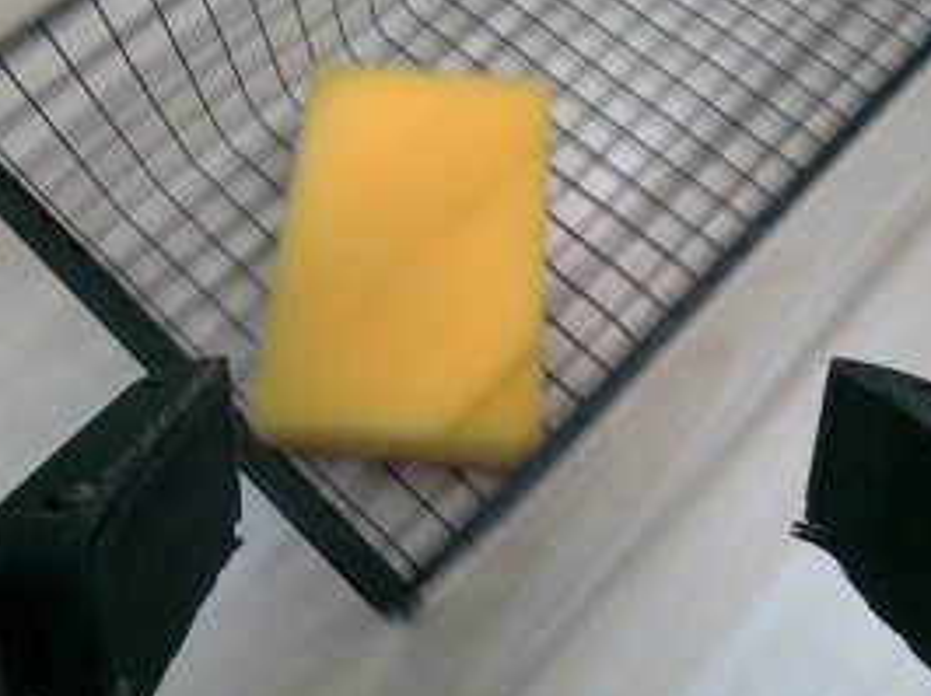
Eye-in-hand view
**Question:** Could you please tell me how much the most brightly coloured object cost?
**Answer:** I'm sorry, but I can't tell its price from a photo.

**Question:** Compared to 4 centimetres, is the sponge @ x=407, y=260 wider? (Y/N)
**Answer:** Y

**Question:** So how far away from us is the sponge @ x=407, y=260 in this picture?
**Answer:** 19.4 centimetres

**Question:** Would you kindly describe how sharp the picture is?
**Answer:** The picture is rather soft and blurry.

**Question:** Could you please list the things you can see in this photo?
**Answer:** I can see a yellow sponge, a dark wire mesh basket, a pale surface and two black gripper fingers.

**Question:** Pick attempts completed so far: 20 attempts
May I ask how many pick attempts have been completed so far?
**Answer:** 20 attempts

